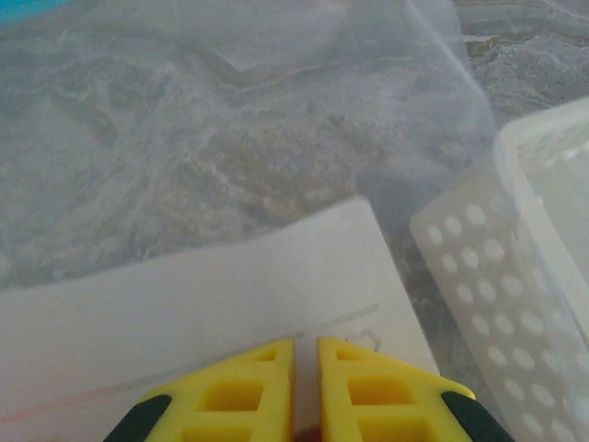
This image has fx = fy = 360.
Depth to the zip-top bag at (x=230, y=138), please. The zip-top bag at (x=230, y=138) sits 0.186 m from the camera.
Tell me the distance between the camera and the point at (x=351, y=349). As far as I can tell, the point at (x=351, y=349) is 0.082 m from the camera.
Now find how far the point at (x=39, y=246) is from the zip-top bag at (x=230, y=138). The real-world distance between the zip-top bag at (x=230, y=138) and the point at (x=39, y=246) is approximately 0.098 m.
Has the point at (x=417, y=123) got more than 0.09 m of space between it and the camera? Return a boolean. True
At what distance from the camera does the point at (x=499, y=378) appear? The distance between the lens and the point at (x=499, y=378) is 0.161 m.
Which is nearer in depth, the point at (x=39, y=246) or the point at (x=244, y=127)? In the comparison between the point at (x=39, y=246) and the point at (x=244, y=127), the closer to the camera is the point at (x=39, y=246).
